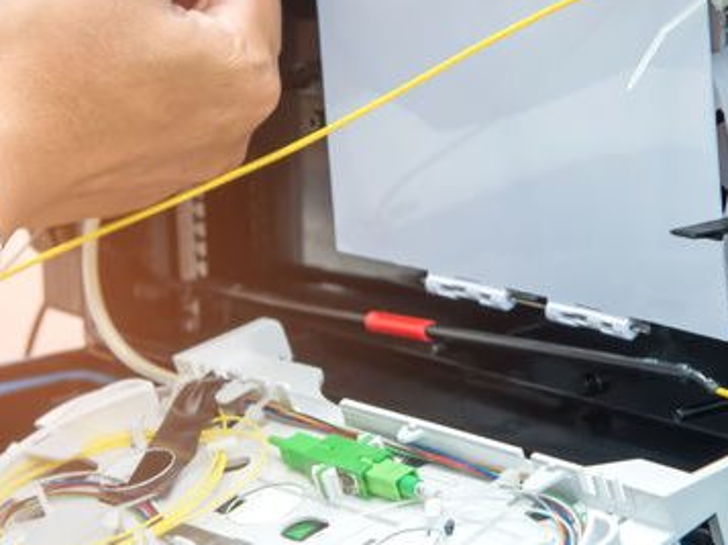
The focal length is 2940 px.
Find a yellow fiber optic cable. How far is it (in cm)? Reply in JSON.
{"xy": [496, 39], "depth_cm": 116.7}
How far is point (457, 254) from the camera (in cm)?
123.6
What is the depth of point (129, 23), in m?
1.12
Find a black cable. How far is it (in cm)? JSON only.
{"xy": [486, 337], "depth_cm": 122.6}
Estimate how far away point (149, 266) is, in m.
1.39
